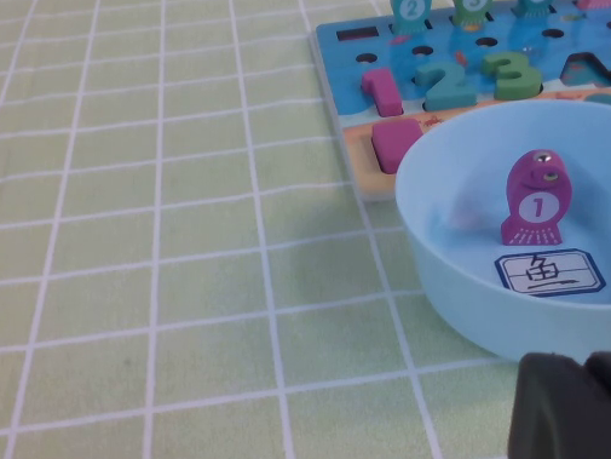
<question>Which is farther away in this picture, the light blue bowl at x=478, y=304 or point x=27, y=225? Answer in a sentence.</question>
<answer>It would be point x=27, y=225.</answer>
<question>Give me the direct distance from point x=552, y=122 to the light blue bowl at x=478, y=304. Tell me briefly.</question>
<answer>approx 132 mm</answer>
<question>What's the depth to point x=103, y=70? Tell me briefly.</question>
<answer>Maybe 519 mm.</answer>
